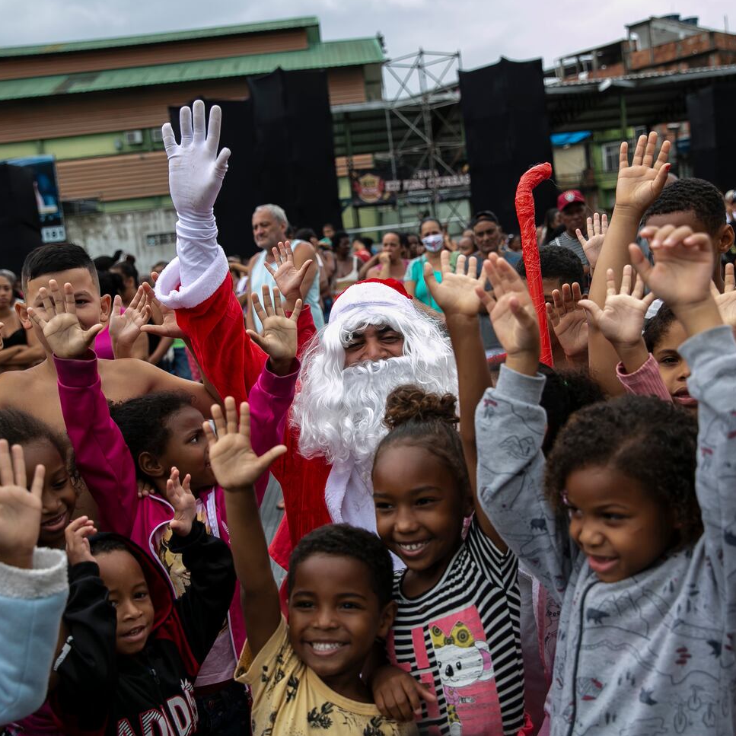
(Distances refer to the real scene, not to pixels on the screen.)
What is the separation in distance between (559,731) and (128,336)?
2668mm

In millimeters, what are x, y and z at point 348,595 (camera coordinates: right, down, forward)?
(-49, 561, 2122)

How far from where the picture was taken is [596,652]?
5.75 ft

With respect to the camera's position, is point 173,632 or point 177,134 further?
point 177,134

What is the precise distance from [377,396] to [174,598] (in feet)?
3.25

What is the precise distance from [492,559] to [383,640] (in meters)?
0.35

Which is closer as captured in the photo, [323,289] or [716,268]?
[716,268]

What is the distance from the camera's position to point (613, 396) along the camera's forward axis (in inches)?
99.1

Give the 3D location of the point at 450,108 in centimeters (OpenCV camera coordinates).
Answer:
(214, -669, 2219)

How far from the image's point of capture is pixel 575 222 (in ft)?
23.9

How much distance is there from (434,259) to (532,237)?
6159mm

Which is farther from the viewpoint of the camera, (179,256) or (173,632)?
(179,256)

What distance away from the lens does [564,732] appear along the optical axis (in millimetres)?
1795

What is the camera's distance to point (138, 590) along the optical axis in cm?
229

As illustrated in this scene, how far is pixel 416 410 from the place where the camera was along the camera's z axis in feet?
8.06

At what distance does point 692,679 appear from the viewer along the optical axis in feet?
5.43

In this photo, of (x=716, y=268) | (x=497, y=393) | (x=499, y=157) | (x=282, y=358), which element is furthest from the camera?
(x=499, y=157)

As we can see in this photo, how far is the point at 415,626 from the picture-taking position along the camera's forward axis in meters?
2.14

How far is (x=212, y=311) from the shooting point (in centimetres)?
314

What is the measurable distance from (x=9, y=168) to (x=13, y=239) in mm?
964

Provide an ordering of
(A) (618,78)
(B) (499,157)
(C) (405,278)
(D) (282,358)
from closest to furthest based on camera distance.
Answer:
(D) (282,358) → (C) (405,278) → (B) (499,157) → (A) (618,78)

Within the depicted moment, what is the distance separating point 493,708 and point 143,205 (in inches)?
1322

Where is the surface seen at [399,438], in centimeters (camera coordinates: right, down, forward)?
(8, 18, 227)
